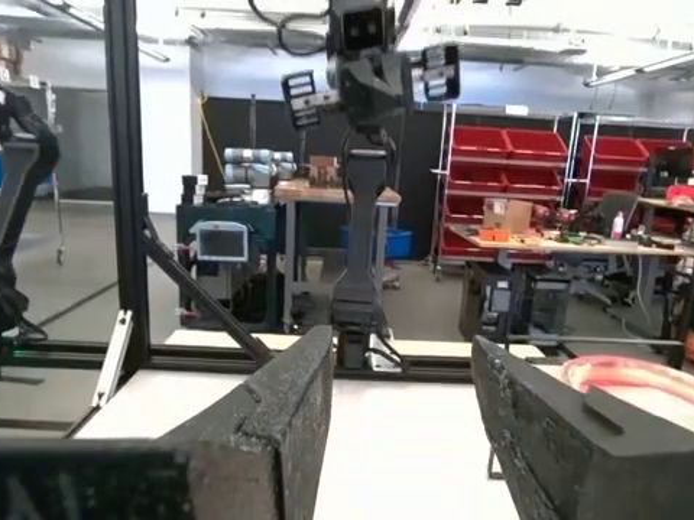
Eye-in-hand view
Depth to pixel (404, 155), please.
4083 mm
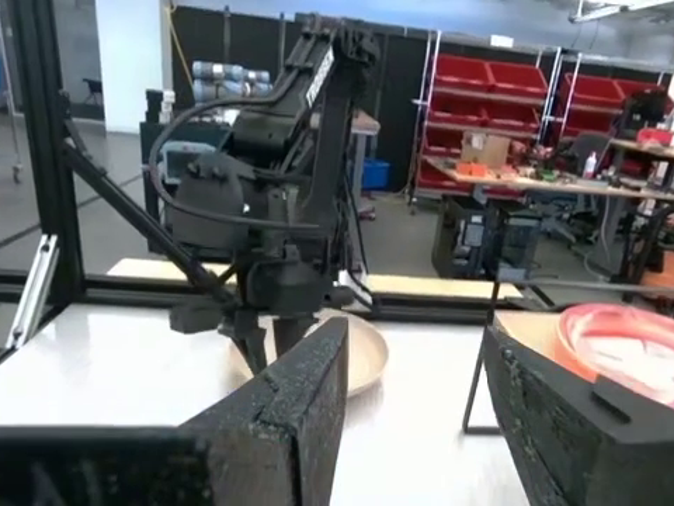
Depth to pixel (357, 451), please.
438 mm
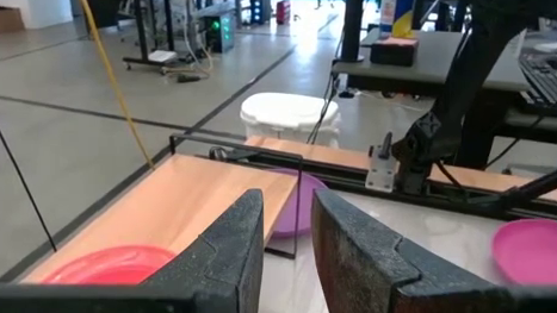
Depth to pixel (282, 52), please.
4960 mm
